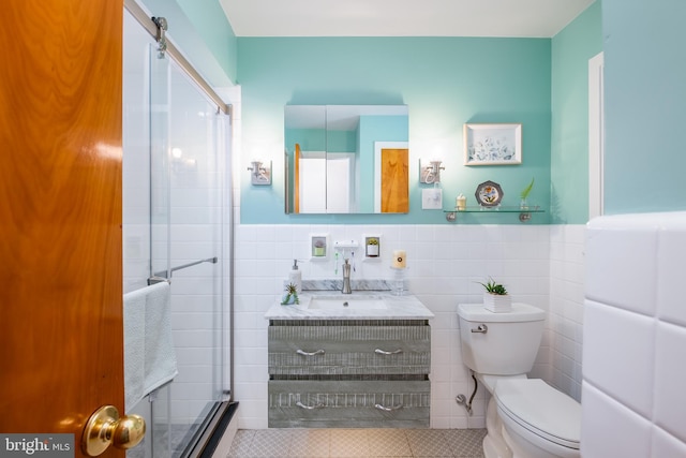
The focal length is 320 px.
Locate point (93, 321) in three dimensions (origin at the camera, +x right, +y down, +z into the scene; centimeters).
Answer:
(-39, 15, 50)

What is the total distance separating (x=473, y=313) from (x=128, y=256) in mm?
1675

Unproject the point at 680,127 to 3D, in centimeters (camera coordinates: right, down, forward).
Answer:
(51, -15, 49)

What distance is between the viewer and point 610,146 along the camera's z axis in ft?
1.98

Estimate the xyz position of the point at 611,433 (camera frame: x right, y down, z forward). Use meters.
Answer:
(0.45, 0.34, 0.53)

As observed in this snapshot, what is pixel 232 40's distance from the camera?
1916mm

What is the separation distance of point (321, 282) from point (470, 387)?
3.75 feet

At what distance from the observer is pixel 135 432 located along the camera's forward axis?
52 cm

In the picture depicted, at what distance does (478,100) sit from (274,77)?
4.24ft

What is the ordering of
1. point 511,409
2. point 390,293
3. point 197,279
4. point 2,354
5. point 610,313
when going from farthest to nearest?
point 390,293, point 197,279, point 511,409, point 610,313, point 2,354

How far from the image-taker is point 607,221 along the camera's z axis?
57 centimetres

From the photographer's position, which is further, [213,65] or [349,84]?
[349,84]

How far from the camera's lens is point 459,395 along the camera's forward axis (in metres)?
2.00

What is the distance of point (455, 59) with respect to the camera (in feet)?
6.63

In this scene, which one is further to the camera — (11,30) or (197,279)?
(197,279)

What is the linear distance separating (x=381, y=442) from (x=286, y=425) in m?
0.72

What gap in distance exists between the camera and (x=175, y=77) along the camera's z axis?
4.60 feet

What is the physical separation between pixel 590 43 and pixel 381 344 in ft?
6.34

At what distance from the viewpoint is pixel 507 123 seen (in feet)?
6.60

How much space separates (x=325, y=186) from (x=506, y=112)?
4.06ft

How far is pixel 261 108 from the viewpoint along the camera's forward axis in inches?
79.3

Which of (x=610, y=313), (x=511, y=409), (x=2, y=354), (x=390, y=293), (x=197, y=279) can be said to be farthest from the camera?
(x=390, y=293)

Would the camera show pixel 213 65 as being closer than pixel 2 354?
No
